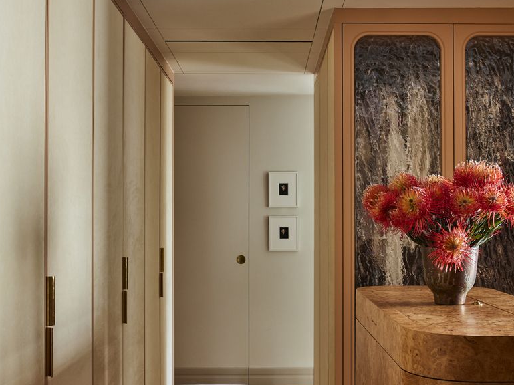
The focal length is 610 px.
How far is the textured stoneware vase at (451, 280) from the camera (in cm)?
181.8
